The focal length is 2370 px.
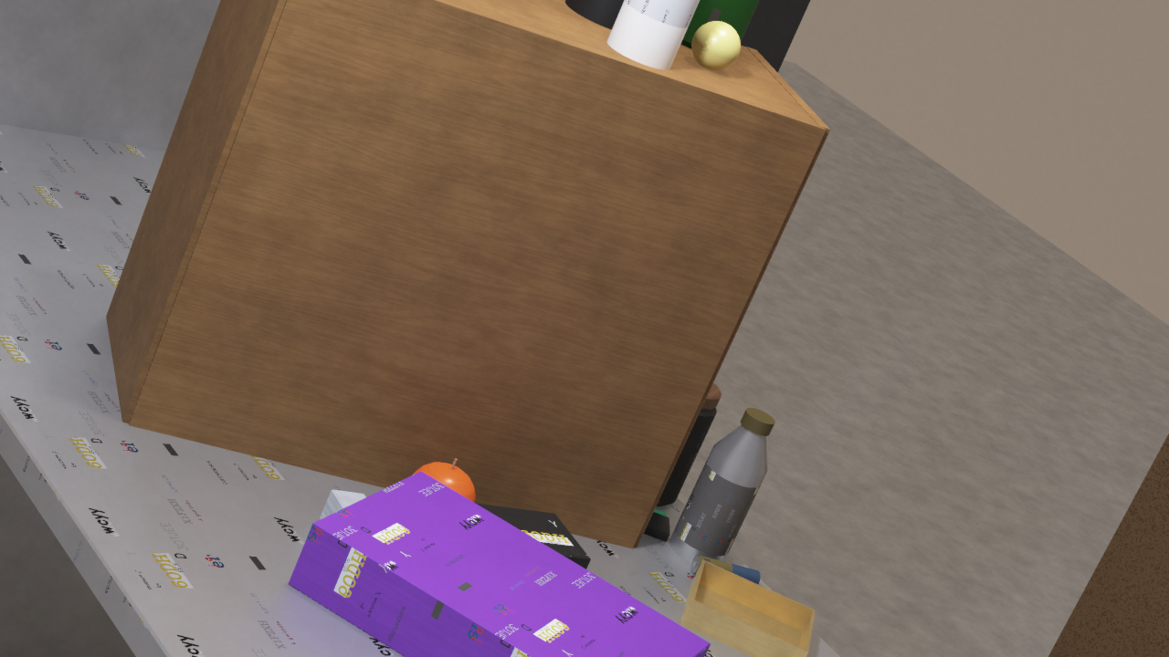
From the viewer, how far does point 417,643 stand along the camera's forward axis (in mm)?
1861

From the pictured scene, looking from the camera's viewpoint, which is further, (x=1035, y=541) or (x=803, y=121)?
(x=1035, y=541)

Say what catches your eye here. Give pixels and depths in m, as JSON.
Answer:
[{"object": "plug", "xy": [658, 526], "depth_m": 2.275}, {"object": "ball", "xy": [716, 46], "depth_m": 2.089}]

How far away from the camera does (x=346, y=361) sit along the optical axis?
2.07 meters

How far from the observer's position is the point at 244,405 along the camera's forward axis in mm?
2062

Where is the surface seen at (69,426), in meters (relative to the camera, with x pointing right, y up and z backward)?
(-0.434, -0.083, -1.998)

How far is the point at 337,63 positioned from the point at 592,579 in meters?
0.48

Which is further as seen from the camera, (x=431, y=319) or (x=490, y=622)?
(x=431, y=319)

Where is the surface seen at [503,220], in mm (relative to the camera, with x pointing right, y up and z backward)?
(-70, 94, -2046)

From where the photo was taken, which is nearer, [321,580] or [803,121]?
[321,580]

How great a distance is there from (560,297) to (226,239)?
0.990 ft

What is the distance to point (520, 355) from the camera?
2.11 metres

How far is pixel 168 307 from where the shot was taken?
2009 mm

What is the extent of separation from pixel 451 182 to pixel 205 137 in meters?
0.22

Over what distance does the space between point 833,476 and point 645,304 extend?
275.6cm

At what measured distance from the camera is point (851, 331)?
577.2cm

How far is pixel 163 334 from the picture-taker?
2014mm

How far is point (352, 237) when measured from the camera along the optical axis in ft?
6.62
